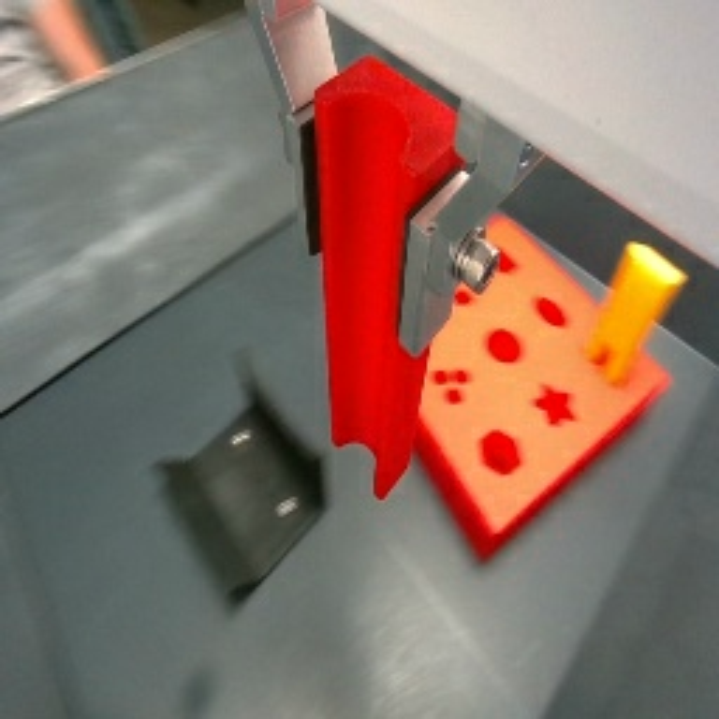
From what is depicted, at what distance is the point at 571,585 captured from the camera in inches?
14.86

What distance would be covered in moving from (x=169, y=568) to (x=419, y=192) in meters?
0.363

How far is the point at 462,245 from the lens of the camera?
0.114 metres

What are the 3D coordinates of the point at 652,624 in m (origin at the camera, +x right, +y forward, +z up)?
(0.227, 0.327, -0.150)

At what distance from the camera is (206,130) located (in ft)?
1.865

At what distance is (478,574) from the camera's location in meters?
0.383

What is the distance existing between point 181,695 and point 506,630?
26.4cm

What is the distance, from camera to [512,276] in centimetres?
49.3

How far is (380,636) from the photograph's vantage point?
1.177 feet

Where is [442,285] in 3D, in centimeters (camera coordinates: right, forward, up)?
(2.5, 12.2, 1.6)

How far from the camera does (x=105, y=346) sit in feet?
1.674

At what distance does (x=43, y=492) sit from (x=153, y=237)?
24.4cm

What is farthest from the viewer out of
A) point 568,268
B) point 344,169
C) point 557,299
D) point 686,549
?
point 568,268

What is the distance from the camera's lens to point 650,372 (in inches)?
16.78

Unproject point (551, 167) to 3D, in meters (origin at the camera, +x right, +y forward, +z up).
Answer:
(0.262, 0.568, 0.188)

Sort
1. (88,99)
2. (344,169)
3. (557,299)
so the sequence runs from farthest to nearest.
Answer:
(88,99), (557,299), (344,169)

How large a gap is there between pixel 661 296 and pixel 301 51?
0.346 meters

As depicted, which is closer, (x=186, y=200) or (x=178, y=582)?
(x=178, y=582)

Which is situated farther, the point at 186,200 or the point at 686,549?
the point at 186,200

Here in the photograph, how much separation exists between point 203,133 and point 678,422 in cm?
61.1

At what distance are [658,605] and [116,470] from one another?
48.4cm

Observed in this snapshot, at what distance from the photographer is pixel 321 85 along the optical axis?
0.137 meters
